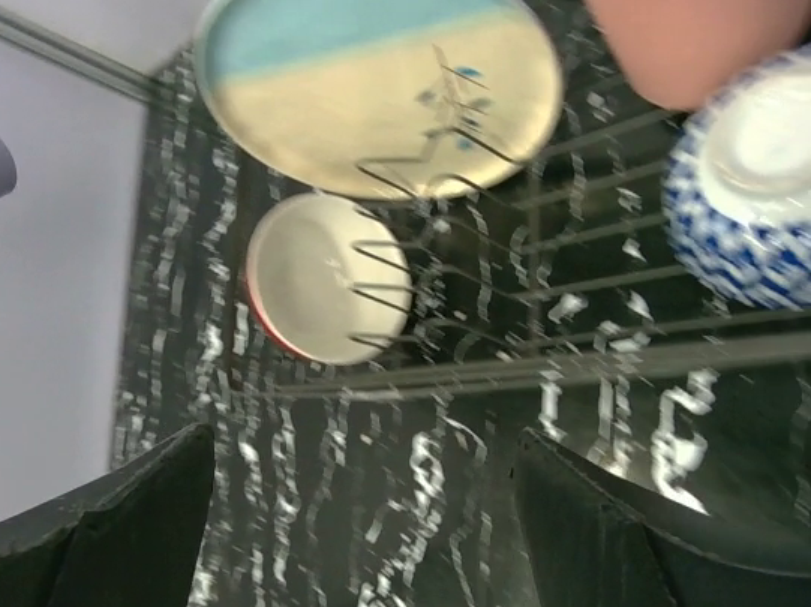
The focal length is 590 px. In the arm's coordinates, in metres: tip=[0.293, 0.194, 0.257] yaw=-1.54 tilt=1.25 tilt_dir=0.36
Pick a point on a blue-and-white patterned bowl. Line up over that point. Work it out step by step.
Blue-and-white patterned bowl: pixel (753, 168)
Where the gripper would land: (677, 476)
Error right in the image ~ 0.071 m
Error up in the image ~ 0.117 m
Image right, in the arm's axes = (cos(yaw), sin(yaw)) = (cos(-1.54), sin(-1.54)) = (0.031, -1.000)
Image up, in the arm's axes = (-sin(yaw), cos(yaw)) = (1.000, 0.031)
Move = error right * image right + error up * image up = 0.071 * (0.031, -1.000) + 0.117 * (1.000, 0.031) = (0.119, -0.067) m
Goal = tip + move = (0.293, 0.194) + (0.119, -0.067) = (0.412, 0.127) m
Distance to move = sqrt(0.119**2 + (-0.067)**2) = 0.137 m
Lined up to begin with (within 0.02 m)? 0.137 >= 0.02, so no
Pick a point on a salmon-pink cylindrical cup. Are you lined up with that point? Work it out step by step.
Salmon-pink cylindrical cup: pixel (676, 48)
Where the gripper would land: (677, 476)
Error right in the image ~ 0.052 m
Error up in the image ~ 0.186 m
Image right, in the arm's axes = (cos(yaw), sin(yaw)) = (cos(-1.54), sin(-1.54)) = (0.031, -1.000)
Image up, in the arm's axes = (-sin(yaw), cos(yaw)) = (1.000, 0.031)
Move = error right * image right + error up * image up = 0.052 * (0.031, -1.000) + 0.186 * (1.000, 0.031) = (0.188, -0.046) m
Goal = tip + move = (0.293, 0.194) + (0.188, -0.046) = (0.481, 0.148) m
Distance to move = sqrt(0.188**2 + (-0.046)**2) = 0.194 m
Lined up (within 0.02 m)? 0.194 >= 0.02, so no
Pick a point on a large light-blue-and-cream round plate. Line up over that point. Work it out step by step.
Large light-blue-and-cream round plate: pixel (323, 86)
Where the gripper would land: (677, 476)
Error right in the image ~ -0.114 m
Error up in the image ~ 0.224 m
Image right, in the arm's axes = (cos(yaw), sin(yaw)) = (cos(-1.54), sin(-1.54)) = (0.031, -1.000)
Image up, in the arm's axes = (-sin(yaw), cos(yaw)) = (1.000, 0.031)
Move = error right * image right + error up * image up = -0.114 * (0.031, -1.000) + 0.224 * (1.000, 0.031) = (0.220, 0.121) m
Goal = tip + move = (0.293, 0.194) + (0.220, 0.121) = (0.513, 0.315) m
Distance to move = sqrt(0.220**2 + 0.121**2) = 0.251 m
Lined up to begin with (within 0.02 m)? 0.251 >= 0.02, so no
